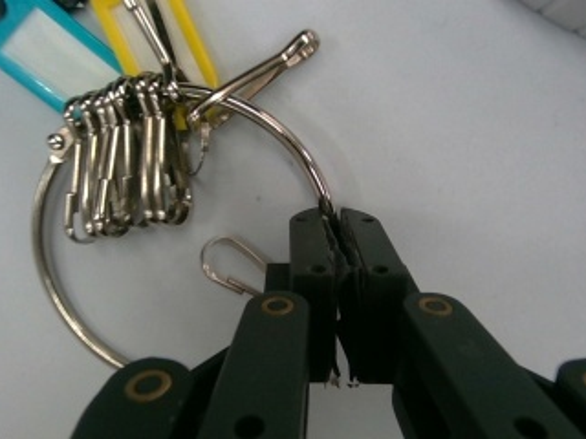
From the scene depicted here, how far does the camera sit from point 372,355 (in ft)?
0.252

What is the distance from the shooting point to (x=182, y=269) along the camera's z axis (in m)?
0.119

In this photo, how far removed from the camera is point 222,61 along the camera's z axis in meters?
0.107

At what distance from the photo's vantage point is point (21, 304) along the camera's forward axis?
0.126 metres

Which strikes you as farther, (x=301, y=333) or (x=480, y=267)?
(x=480, y=267)

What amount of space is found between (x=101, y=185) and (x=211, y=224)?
3.0 cm

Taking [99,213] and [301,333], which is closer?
[301,333]

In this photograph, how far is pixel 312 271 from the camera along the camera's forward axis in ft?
0.240

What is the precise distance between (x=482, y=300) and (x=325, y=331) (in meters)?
0.060

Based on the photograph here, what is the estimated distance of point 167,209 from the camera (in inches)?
4.13

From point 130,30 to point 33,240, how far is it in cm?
6.7

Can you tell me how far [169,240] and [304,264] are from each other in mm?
58

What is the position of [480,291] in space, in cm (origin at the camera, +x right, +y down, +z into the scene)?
(5.3, 2.1, 11.2)

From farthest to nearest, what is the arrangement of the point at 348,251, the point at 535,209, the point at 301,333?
the point at 535,209 → the point at 348,251 → the point at 301,333

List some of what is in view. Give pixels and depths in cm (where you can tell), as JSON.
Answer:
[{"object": "teal tag", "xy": [33, 46], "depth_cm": 10.5}, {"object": "key ring", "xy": [271, 119]}]

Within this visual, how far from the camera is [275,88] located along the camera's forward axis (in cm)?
10.7

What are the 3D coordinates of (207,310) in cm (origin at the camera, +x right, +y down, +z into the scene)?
(-2.6, 2.7, 12.1)

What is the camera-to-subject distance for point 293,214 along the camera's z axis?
103 millimetres
